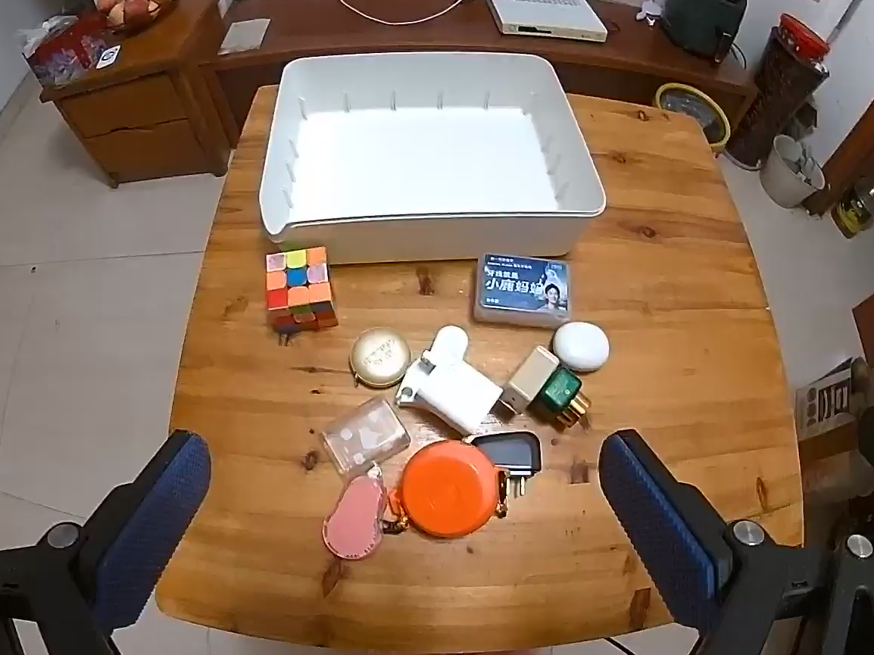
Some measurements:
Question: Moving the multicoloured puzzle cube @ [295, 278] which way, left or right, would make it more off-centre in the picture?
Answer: Left.

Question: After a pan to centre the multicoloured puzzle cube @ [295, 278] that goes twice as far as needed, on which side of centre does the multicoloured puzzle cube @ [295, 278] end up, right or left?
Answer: Right.

